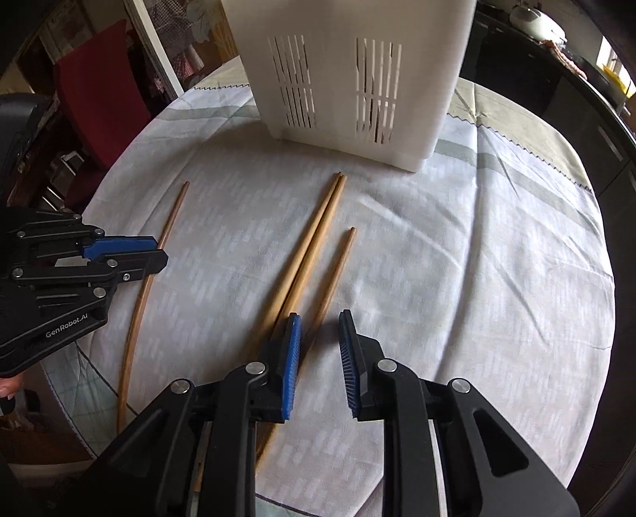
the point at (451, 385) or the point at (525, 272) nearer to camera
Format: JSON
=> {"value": "point at (451, 385)"}
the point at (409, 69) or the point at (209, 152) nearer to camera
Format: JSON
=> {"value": "point at (409, 69)"}
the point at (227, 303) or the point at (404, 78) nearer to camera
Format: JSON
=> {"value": "point at (404, 78)"}
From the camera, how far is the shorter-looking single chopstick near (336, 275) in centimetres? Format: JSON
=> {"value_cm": 13.7}
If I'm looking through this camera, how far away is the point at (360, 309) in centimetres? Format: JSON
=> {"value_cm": 13.0}
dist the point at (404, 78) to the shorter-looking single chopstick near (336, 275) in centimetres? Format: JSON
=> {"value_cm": 11.7}
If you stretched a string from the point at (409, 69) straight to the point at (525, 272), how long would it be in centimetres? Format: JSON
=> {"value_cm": 14.8}
